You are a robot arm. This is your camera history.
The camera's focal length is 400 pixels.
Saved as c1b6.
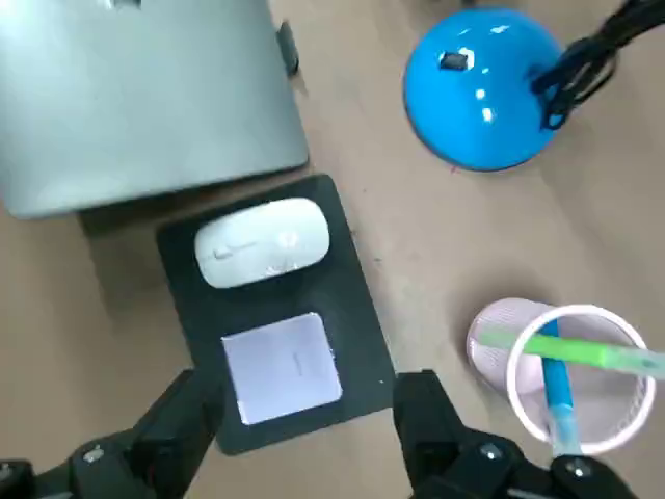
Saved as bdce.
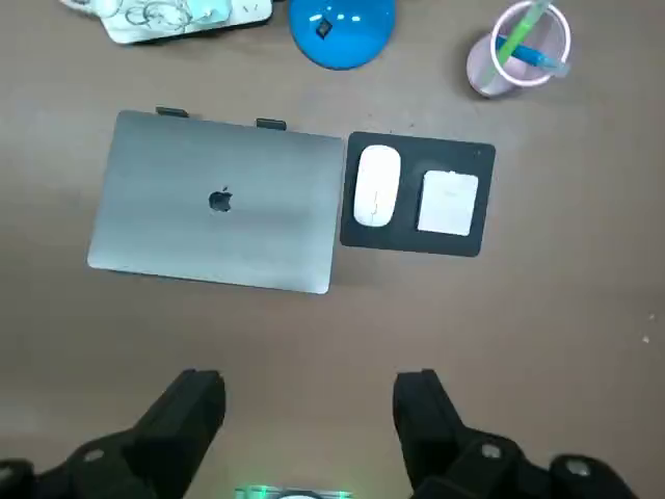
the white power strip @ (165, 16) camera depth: 45.8 centimetres
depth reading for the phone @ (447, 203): 57.9 centimetres
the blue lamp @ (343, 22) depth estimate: 53.0 centimetres
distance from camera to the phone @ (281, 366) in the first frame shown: 34.2 centimetres
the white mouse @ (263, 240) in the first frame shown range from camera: 32.2 centimetres
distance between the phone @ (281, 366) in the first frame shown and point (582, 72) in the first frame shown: 31.6 centimetres
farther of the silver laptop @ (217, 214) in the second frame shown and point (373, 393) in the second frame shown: Point (373, 393) in the second frame shown
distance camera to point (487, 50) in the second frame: 47.7 centimetres
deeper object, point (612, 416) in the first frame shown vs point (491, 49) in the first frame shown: Point (491, 49) in the first frame shown
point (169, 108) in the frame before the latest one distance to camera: 29.4 centimetres
